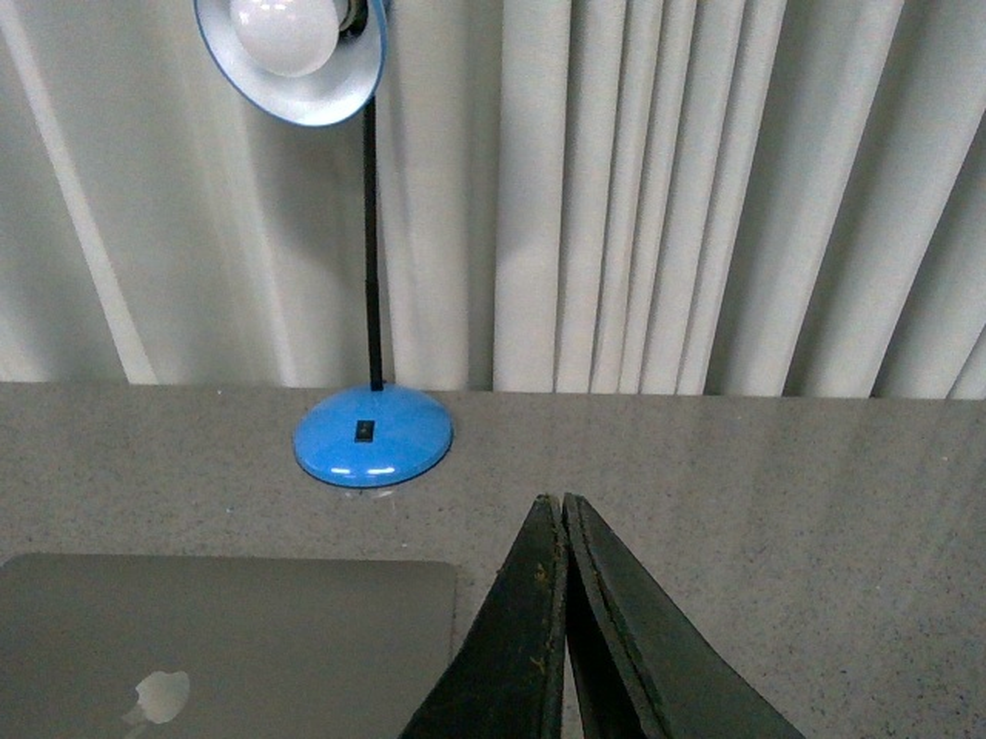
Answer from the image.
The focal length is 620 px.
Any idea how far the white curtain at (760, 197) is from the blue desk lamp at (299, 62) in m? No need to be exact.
0.40
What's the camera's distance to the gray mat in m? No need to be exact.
0.36
